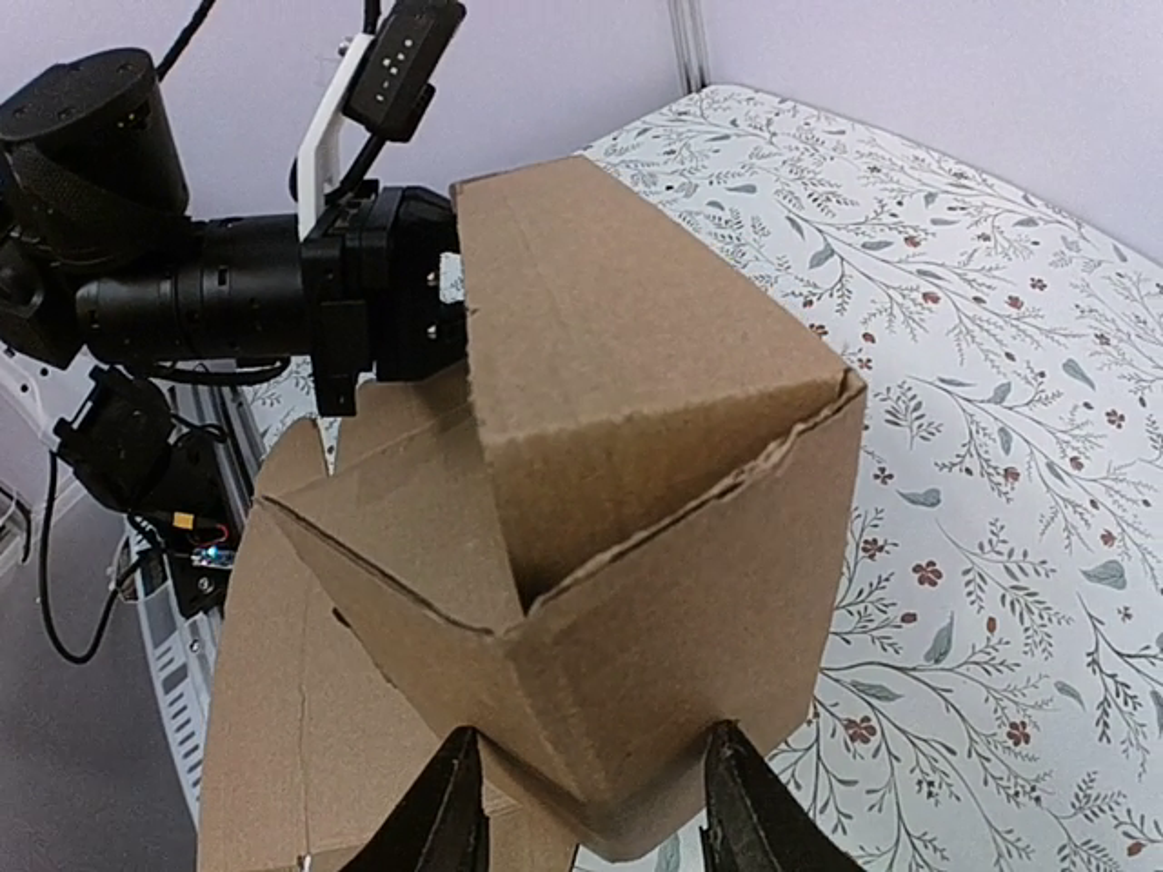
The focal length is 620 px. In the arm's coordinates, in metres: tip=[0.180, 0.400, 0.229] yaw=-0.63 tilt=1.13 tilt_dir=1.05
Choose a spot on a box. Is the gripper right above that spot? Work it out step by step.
Box: pixel (636, 418)
Where the gripper would land: (591, 751)
Gap right in the picture ≈ 0.017 m
Gap up in the picture ≈ 0.026 m
Picture right, in the arm's axes = (cos(yaw), sin(yaw)) = (cos(-0.63), sin(-0.63)) = (0.808, -0.589)
Picture up, in the arm's axes = (-sin(yaw), cos(yaw)) = (0.589, 0.808)
Move = gap right × picture right + gap up × picture up = 0.017 × (0.808, -0.589) + 0.026 × (0.589, 0.808) = (0.029, 0.011) m
Goal = tip + move = (0.180, 0.400) + (0.029, 0.011) = (0.209, 0.411) m
Distance to move = √(0.029² + 0.011²) = 0.031 m
Lined up (within 0.02 m)? 0.031 ≥ 0.02, so no
